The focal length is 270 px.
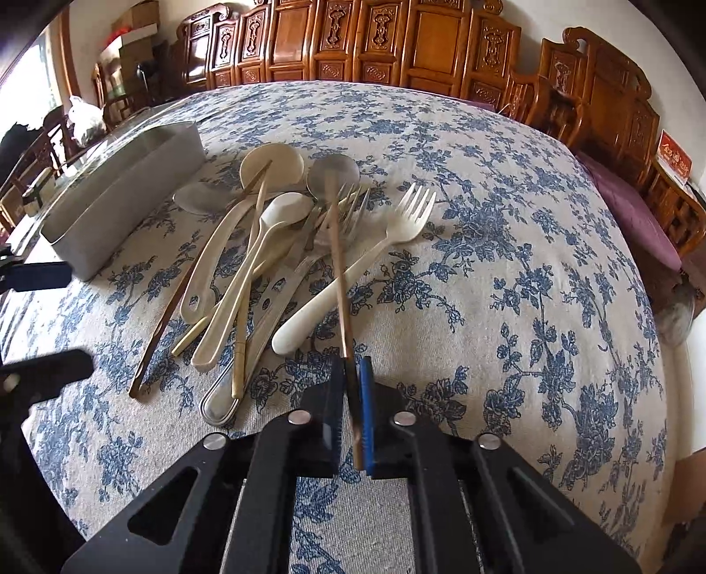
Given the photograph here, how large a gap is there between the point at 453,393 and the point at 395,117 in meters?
0.378

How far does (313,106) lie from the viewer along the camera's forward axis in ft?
1.198

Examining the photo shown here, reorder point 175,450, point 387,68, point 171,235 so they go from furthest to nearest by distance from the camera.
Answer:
1. point 387,68
2. point 171,235
3. point 175,450

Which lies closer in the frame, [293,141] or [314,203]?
[314,203]

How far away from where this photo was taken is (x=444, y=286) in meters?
0.160

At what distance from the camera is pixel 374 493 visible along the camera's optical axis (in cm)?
9.7

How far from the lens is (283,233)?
0.169 metres

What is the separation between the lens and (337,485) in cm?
9.9

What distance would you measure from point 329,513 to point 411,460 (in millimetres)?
61

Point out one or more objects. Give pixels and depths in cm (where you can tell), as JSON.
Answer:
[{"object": "metal tin", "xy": [119, 194]}, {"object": "brown chopstick", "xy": [339, 261], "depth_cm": 16.4}]

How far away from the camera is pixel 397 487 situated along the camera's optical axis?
3.87 inches

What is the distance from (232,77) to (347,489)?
1.781m

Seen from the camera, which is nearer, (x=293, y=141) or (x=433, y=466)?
(x=433, y=466)

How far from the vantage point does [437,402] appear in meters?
0.121

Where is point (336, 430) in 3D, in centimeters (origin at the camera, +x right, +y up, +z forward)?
(-0.5, -4.0, 7.6)

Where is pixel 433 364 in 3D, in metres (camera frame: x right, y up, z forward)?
(0.042, -0.034, 0.132)

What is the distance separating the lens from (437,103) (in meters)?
0.410

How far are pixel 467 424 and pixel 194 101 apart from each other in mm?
870
